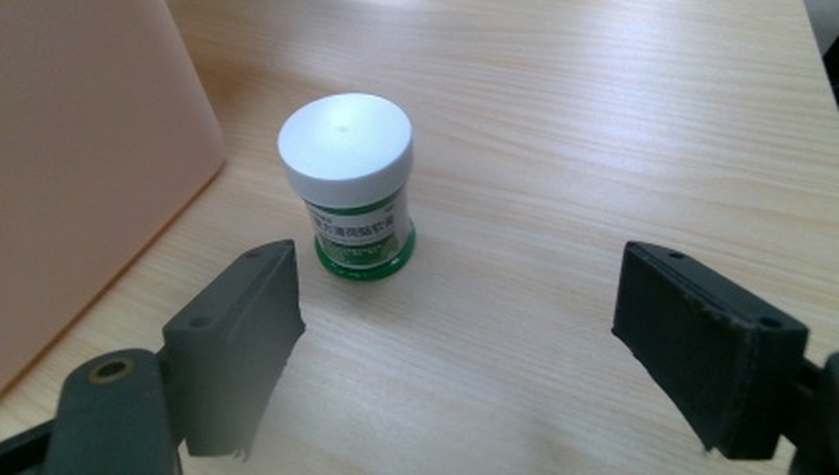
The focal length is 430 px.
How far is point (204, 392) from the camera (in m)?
0.067
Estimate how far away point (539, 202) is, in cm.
18.3
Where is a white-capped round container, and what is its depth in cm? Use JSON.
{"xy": [345, 137], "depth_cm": 12.7}
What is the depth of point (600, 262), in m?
0.164
